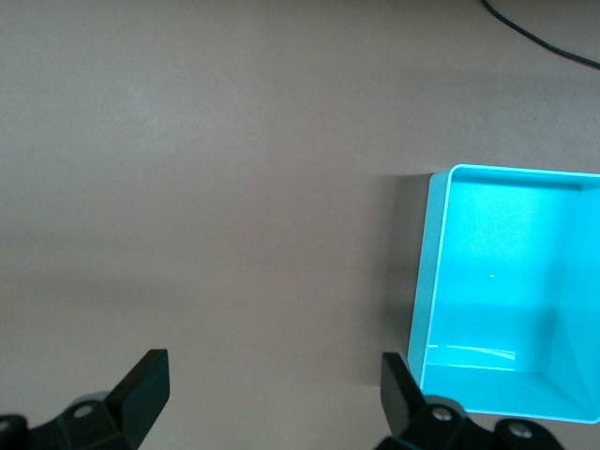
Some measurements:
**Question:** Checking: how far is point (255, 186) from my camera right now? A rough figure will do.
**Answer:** about 21 inches

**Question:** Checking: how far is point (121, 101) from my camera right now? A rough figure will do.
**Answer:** about 21 inches

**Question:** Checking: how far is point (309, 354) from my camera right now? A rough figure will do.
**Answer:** about 23 inches

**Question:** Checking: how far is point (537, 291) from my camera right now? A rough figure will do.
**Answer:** about 21 inches

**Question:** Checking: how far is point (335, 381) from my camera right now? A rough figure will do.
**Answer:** about 23 inches

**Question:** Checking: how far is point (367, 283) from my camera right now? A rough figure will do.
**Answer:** about 22 inches

